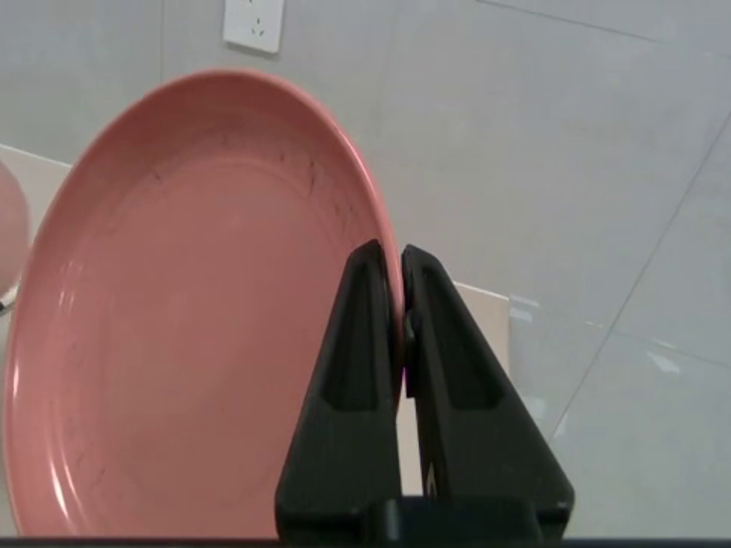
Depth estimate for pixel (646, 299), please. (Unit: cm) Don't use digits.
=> Seventy-two centimetres.
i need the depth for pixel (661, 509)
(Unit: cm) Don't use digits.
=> Ninety-one centimetres.
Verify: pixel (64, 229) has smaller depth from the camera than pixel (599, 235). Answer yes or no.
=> Yes.
